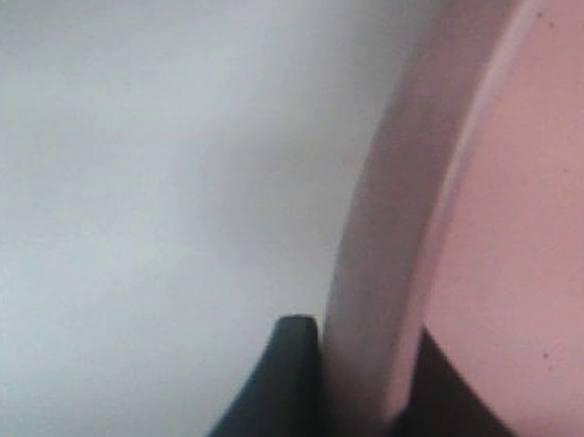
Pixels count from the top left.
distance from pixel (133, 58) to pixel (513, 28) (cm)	11.8
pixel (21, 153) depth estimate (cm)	17.9
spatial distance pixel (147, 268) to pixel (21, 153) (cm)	4.0
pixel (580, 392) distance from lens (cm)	14.8
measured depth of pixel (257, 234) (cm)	20.3
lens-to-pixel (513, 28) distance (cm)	8.4
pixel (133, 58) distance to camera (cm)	18.3
